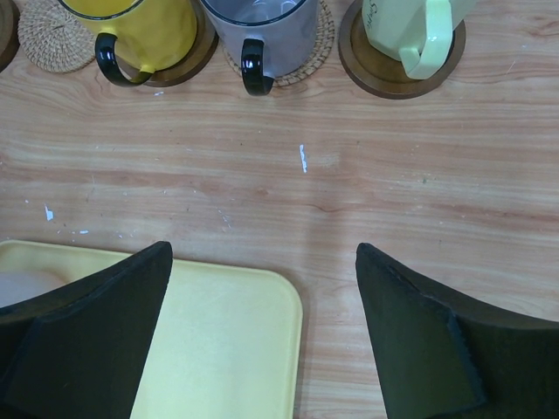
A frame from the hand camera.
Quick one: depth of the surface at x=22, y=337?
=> About 0.063 m.
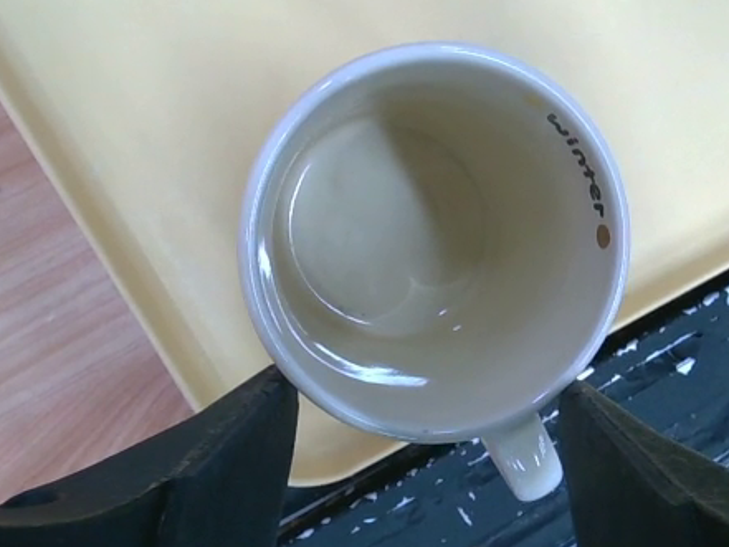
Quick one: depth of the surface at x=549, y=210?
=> About 0.151 m.
